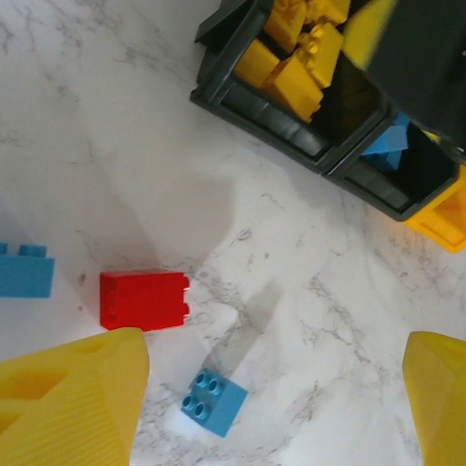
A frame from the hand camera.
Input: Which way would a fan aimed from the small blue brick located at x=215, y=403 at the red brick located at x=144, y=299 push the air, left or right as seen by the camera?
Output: left
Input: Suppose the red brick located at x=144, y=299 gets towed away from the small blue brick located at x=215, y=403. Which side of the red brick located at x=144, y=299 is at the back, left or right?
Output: right
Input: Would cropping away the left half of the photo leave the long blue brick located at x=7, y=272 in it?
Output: no
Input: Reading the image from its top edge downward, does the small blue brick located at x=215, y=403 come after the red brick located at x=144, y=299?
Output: yes
